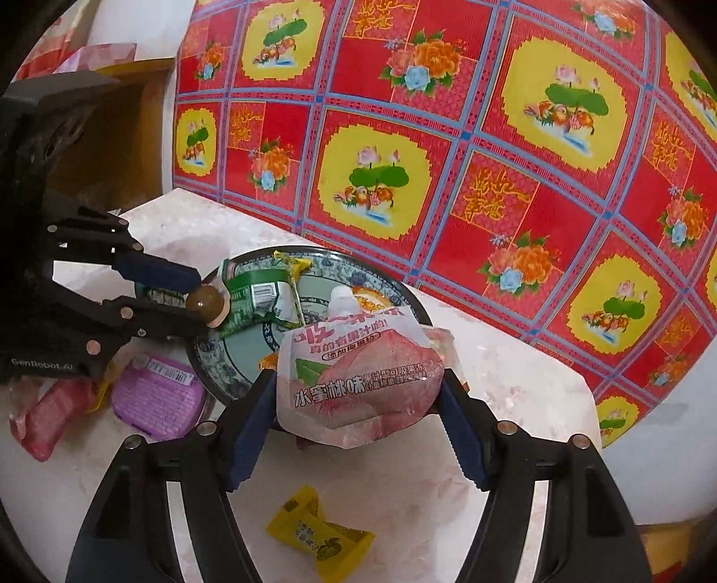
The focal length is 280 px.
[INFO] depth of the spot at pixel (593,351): 223 millimeters.
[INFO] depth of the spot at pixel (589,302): 205 millimeters.
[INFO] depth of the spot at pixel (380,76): 186 millimeters.
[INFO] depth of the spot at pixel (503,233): 219 millimeters.
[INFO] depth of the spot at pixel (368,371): 103 millimeters.
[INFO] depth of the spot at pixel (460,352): 211 millimeters.
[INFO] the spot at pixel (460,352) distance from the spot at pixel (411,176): 160 millimeters.
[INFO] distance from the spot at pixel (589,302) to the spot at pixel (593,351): 67 millimeters.
